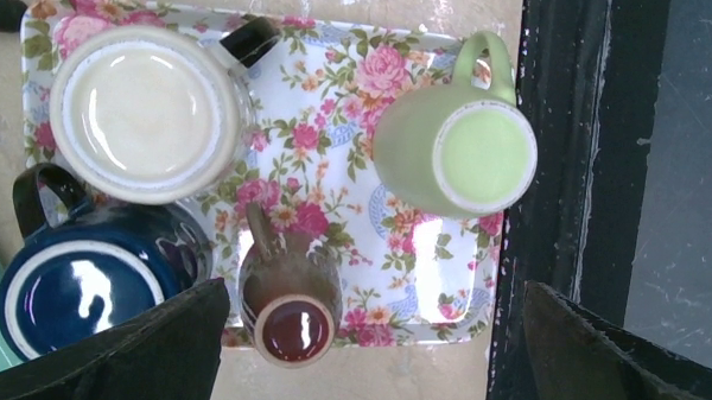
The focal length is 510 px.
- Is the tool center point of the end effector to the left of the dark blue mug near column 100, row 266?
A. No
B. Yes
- A. No
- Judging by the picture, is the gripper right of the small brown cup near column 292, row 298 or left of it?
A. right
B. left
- A. right
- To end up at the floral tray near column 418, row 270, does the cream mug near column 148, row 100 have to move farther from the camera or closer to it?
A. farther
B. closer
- A. farther
